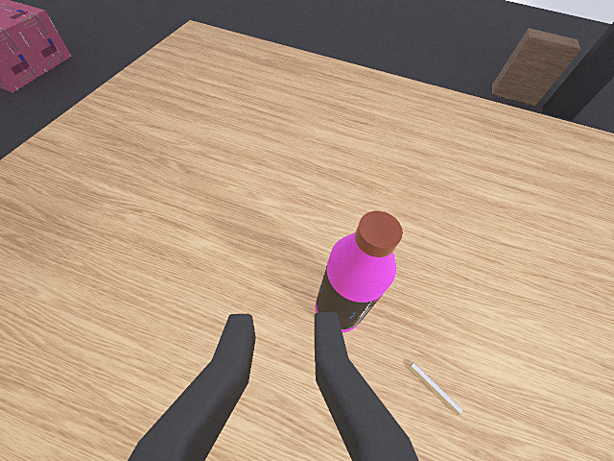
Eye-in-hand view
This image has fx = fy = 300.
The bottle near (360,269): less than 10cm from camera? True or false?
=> False
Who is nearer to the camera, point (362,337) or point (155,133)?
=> Point (362,337)
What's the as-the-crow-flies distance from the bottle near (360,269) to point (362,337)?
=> 14.3cm
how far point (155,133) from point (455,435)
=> 55.3cm
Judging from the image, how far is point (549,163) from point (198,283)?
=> 59.0cm
